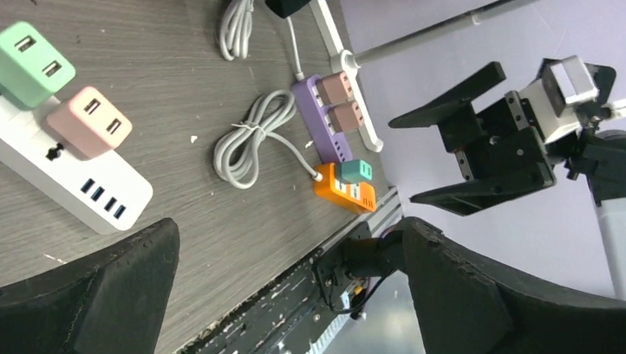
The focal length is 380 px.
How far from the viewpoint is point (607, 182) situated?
15.88 inches

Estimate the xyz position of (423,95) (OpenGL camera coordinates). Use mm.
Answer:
(234, 173, -810)

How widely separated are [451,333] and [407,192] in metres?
0.800

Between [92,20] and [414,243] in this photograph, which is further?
[92,20]

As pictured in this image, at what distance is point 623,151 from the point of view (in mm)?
386

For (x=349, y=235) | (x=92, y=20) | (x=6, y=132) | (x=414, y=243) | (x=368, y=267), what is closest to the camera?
(x=414, y=243)

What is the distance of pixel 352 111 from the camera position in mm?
586

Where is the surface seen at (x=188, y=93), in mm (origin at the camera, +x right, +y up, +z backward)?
(-137, 91, -405)

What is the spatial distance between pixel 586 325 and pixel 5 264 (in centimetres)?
31.3

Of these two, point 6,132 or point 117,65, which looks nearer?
point 6,132

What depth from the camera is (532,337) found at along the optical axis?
68 millimetres

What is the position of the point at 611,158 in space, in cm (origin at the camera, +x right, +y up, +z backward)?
(30.3, 1.8, -39.1)

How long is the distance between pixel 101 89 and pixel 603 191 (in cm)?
51.1

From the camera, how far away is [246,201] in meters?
0.454

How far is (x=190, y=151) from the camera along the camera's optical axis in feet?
1.290

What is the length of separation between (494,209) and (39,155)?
0.798m

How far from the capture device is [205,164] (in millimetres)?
408

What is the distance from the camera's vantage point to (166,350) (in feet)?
1.080

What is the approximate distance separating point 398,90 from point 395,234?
1.306ft

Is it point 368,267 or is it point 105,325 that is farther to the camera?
point 368,267

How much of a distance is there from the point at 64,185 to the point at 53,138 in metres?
0.035

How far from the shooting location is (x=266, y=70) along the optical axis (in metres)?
0.536

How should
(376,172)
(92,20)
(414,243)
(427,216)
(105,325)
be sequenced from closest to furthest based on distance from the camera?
1. (105,325)
2. (414,243)
3. (92,20)
4. (376,172)
5. (427,216)
